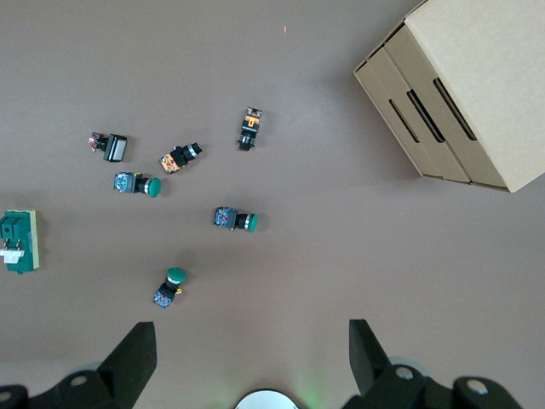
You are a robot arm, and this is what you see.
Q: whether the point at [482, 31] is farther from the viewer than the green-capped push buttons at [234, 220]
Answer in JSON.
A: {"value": false}
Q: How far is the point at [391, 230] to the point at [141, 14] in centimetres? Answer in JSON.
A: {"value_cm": 62.1}
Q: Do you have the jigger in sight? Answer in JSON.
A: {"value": false}
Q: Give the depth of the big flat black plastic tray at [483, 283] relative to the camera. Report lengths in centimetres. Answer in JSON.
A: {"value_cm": null}
